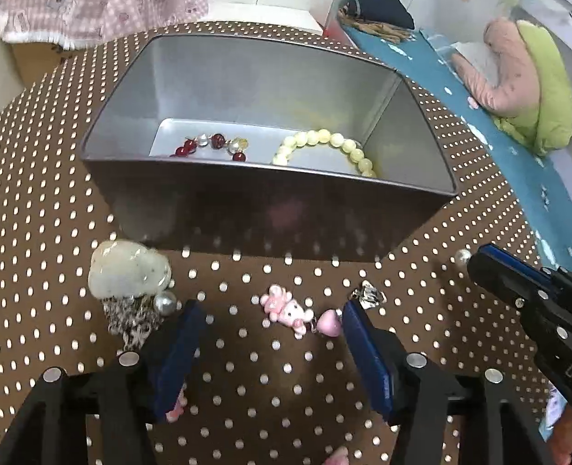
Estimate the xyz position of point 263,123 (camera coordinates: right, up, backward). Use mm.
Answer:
(-15, 74, -180)

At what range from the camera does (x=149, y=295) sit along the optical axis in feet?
0.38

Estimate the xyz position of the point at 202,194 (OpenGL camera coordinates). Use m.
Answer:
(-0.029, 0.013, -0.093)

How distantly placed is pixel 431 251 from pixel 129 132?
189mm

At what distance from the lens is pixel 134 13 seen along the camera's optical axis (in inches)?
17.94

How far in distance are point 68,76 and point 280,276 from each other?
276 mm

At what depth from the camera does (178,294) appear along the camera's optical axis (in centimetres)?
12.6

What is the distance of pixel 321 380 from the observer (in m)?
0.12

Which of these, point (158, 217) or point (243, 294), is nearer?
point (158, 217)

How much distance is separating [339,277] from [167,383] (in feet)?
0.34

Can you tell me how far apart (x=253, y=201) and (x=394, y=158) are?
9.5cm

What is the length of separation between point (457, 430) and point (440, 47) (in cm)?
170.6

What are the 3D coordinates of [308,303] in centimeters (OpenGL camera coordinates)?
(1.1, -3.5, -13.8)

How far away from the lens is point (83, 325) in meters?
0.11

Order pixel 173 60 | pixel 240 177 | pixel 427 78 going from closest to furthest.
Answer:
pixel 240 177
pixel 173 60
pixel 427 78

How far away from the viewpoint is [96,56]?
203 millimetres

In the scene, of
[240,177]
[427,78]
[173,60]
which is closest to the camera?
[240,177]

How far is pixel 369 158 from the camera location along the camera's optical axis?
7.22 inches

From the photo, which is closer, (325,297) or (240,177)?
(240,177)

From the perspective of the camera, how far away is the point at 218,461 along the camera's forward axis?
9.4 cm

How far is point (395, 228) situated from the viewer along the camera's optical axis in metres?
0.12

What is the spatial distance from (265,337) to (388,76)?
0.16 meters

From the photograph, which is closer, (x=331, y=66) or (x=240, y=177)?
(x=240, y=177)
